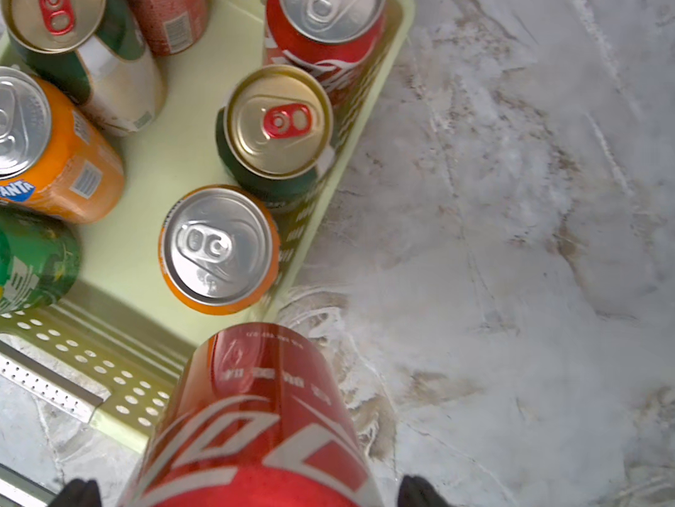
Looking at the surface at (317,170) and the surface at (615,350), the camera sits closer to the surface at (317,170).
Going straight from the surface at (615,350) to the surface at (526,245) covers 10 centimeters.
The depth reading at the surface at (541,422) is 36 centimeters.
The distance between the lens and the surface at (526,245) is 36 centimeters.
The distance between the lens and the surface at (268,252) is 21 centimeters.
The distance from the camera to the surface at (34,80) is 19 centimeters.
